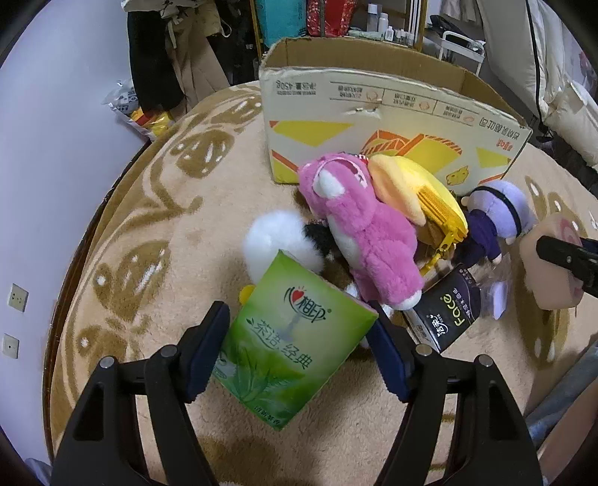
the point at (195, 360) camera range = 7 cm
